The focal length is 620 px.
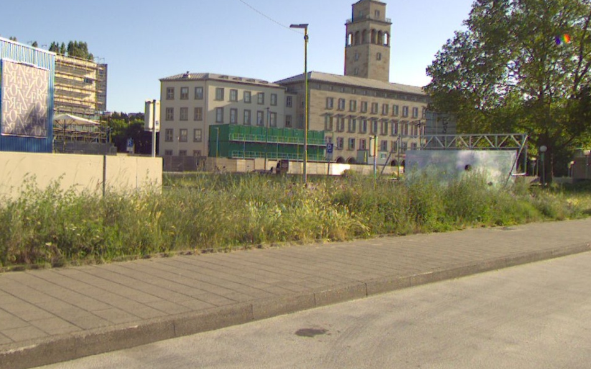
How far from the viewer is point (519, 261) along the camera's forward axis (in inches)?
429

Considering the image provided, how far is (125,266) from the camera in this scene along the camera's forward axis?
23.7ft

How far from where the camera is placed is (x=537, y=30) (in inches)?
2326

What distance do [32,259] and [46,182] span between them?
266 centimetres

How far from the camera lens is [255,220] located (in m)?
10.4

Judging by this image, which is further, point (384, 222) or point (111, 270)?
point (384, 222)

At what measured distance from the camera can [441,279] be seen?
347 inches

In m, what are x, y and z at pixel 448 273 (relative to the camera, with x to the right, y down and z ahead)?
(2.04, 1.18, 9.09)

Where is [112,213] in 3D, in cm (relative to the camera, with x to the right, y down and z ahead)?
(-269, 41, 878)

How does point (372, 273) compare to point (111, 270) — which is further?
point (372, 273)

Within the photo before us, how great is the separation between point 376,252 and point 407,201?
4.42 metres

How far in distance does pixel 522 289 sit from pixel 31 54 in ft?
117

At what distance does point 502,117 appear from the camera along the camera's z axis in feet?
202

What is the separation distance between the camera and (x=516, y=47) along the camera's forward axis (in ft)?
199

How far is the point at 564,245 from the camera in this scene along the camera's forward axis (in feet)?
41.5

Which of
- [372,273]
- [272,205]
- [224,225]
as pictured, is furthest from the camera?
[272,205]

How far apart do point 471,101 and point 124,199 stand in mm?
57125

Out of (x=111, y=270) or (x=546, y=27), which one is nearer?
(x=111, y=270)

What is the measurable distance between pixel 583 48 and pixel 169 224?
2343 inches

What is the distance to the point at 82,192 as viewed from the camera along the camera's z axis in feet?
32.1

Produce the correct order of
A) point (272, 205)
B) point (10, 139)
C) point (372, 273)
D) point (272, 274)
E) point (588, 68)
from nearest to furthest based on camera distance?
point (272, 274) < point (372, 273) < point (272, 205) < point (10, 139) < point (588, 68)

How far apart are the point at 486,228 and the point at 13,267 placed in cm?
1116

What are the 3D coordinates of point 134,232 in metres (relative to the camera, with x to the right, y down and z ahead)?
(-2.25, 0.65, 8.38)
